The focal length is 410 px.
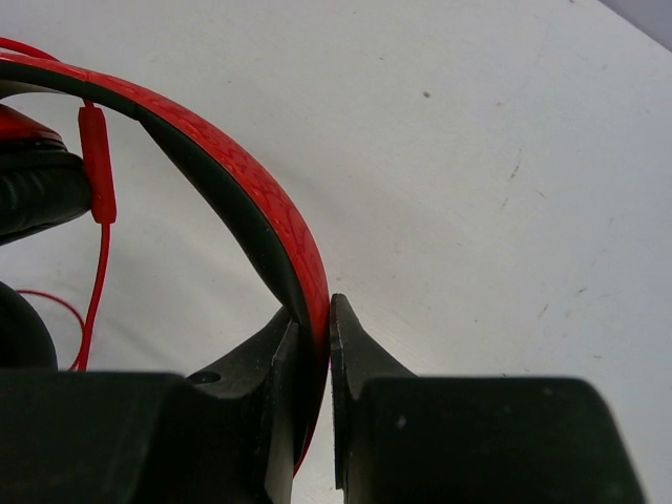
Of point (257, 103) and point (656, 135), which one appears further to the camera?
point (656, 135)

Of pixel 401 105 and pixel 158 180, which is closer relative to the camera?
pixel 158 180

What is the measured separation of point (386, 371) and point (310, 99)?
34.4 centimetres

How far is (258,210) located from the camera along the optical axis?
107 mm

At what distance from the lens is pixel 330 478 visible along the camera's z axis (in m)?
0.322

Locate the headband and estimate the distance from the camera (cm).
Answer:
(243, 179), 10.8 cm

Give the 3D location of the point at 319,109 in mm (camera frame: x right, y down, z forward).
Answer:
(-15, -137, 379)

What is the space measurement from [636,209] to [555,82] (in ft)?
0.493

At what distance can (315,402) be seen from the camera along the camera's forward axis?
0.391 ft

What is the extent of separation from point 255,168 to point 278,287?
0.034m

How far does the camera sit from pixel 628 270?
1.269ft

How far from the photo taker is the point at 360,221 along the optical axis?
364mm

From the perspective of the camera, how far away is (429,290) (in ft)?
1.182

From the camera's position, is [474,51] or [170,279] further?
[474,51]

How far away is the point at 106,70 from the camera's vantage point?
36.1 cm

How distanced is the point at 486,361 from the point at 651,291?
0.181m

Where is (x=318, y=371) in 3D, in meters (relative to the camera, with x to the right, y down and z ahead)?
(-0.005, 0.032, 0.117)

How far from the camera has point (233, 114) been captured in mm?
368
